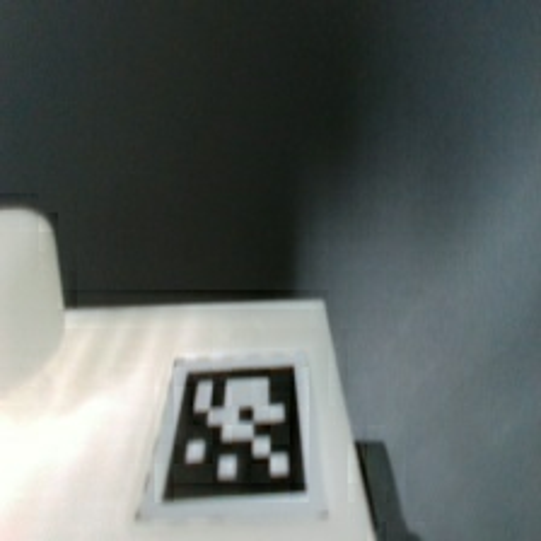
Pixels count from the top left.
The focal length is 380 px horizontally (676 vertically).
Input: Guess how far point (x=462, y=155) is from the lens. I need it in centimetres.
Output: ~10.0 centimetres
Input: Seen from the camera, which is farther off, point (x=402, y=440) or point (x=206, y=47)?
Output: point (x=402, y=440)
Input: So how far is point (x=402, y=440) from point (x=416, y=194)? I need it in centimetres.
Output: ~4.3 centimetres
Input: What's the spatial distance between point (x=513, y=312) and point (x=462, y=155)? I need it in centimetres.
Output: ~3.1 centimetres
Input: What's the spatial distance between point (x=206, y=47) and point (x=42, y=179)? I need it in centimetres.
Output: ~4.9 centimetres
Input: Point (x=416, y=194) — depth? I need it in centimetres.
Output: ~10.3 centimetres
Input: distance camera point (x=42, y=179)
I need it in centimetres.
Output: ~10.2 centimetres
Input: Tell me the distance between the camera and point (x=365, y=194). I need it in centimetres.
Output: ~10.3 centimetres
